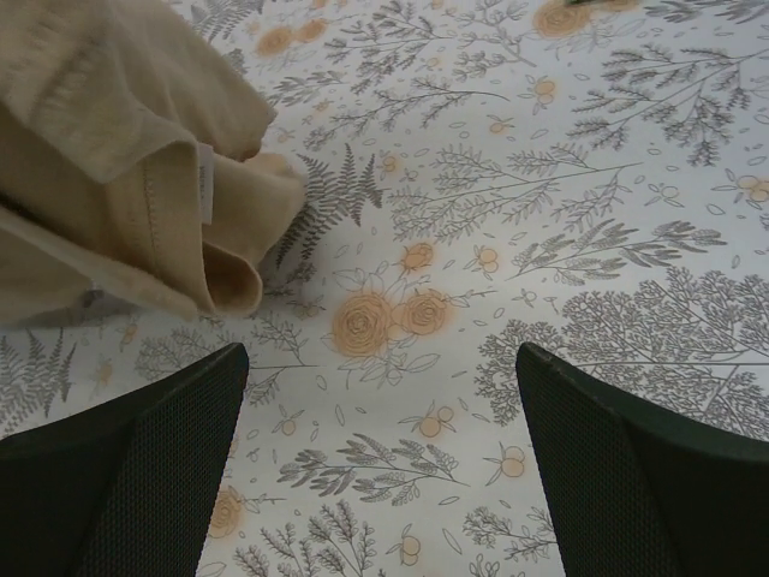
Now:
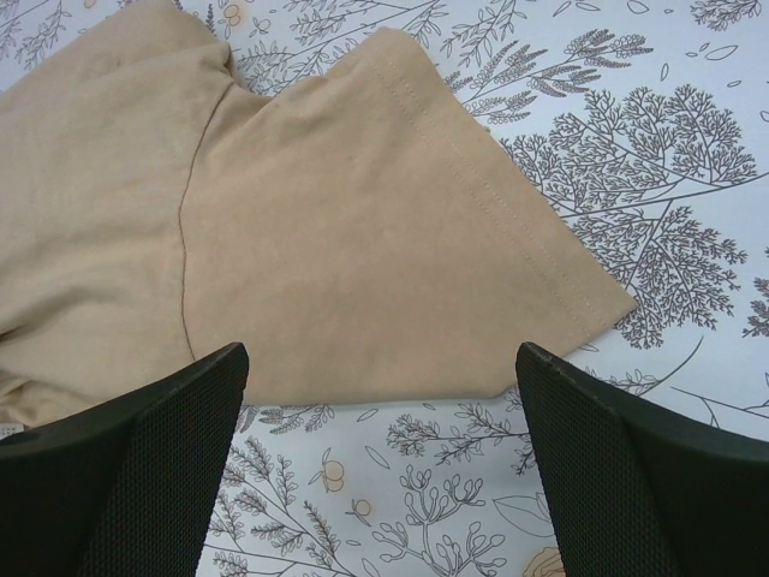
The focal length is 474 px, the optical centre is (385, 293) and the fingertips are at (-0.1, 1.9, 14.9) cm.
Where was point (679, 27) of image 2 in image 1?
[750, 230]
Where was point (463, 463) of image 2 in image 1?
[529, 562]
